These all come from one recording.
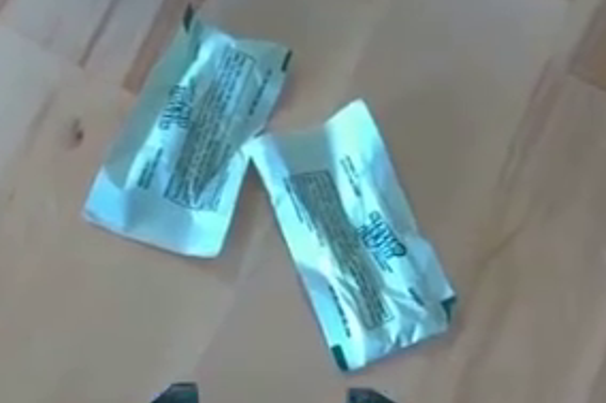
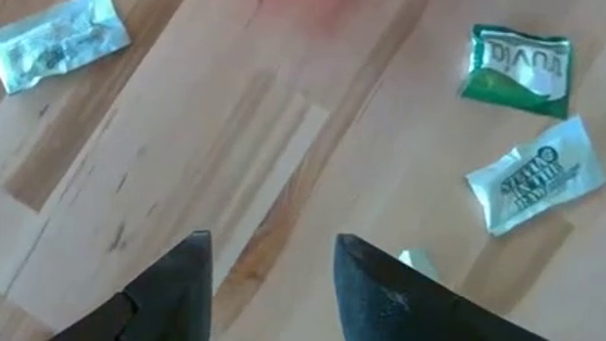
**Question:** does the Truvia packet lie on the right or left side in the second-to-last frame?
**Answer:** left

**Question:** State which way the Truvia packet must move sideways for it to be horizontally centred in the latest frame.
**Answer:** left

